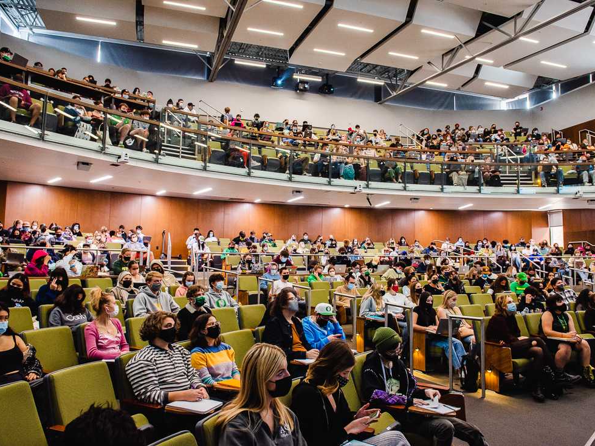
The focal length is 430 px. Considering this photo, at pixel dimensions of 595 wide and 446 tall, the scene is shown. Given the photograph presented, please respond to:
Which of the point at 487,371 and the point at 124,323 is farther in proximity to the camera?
the point at 487,371

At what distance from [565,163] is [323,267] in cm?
962

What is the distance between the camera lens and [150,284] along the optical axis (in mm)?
4893

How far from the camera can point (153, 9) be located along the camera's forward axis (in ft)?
44.9

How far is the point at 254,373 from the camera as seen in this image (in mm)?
2035

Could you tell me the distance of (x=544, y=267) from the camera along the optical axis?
450 inches

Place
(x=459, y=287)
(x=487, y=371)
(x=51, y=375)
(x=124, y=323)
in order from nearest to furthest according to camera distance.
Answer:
(x=51, y=375), (x=124, y=323), (x=487, y=371), (x=459, y=287)

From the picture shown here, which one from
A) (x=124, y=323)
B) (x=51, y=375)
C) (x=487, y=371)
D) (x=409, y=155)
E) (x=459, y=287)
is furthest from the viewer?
(x=409, y=155)

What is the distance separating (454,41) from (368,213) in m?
7.15

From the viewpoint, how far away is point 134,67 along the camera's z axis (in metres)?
17.3

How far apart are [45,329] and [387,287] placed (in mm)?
5362

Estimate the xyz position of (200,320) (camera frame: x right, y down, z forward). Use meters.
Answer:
(-0.72, 0.73, 3.26)

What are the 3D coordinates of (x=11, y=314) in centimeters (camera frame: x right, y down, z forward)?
(-262, 84, 408)

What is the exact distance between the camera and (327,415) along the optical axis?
7.87 feet

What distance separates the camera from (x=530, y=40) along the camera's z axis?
48.9ft

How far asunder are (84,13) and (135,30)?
1.68 metres

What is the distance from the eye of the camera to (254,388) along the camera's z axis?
2.02 m

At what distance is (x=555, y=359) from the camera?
512cm

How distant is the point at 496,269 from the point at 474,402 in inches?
291

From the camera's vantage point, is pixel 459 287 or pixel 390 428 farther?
pixel 459 287

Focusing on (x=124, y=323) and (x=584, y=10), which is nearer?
(x=124, y=323)

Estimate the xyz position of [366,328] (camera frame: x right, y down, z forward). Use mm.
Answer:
(954, 1448, 5929)

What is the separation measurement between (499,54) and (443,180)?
5967mm
